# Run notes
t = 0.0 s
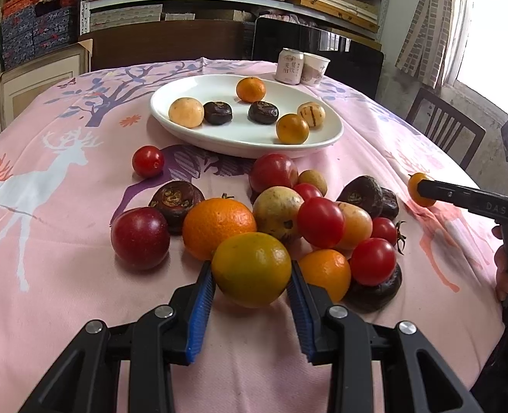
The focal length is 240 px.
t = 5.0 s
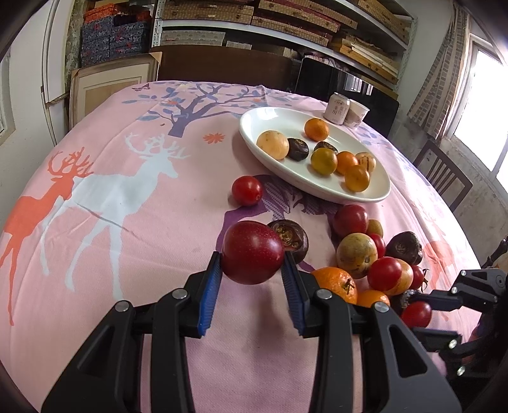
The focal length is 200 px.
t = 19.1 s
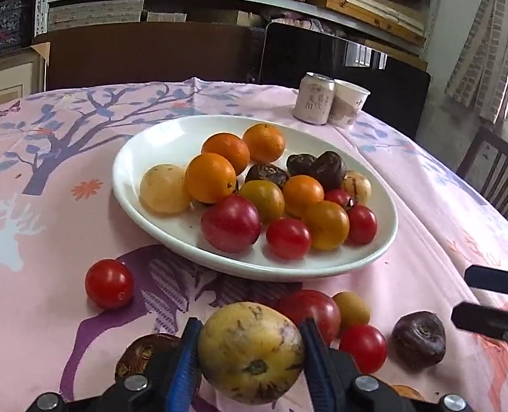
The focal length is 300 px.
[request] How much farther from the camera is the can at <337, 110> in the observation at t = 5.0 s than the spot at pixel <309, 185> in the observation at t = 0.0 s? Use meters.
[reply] 0.289 meters
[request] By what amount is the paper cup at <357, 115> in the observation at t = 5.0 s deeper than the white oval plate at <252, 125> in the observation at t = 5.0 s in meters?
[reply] approx. 0.196 meters
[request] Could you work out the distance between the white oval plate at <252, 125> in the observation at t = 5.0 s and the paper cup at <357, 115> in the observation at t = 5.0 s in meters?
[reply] approx. 0.408 meters
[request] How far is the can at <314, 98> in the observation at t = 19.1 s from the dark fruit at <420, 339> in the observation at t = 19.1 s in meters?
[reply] approx. 0.449 meters
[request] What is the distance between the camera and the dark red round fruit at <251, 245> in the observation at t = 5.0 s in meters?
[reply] approx. 0.102 meters
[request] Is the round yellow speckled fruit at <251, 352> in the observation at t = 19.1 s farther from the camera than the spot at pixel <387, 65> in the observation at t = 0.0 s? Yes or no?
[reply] no
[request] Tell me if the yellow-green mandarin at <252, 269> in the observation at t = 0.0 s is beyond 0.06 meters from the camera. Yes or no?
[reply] yes
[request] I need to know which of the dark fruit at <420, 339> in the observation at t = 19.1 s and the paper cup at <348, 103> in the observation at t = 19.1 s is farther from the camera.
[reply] the paper cup
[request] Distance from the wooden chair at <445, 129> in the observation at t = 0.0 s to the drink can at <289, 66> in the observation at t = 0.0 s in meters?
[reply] approx. 0.746 meters
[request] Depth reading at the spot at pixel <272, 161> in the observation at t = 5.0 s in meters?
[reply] approx. 0.201 meters
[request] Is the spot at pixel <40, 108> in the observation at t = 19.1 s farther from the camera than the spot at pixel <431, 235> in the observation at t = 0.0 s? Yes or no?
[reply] yes
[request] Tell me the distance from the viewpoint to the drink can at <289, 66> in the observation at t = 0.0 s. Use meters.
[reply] approx. 0.504 meters
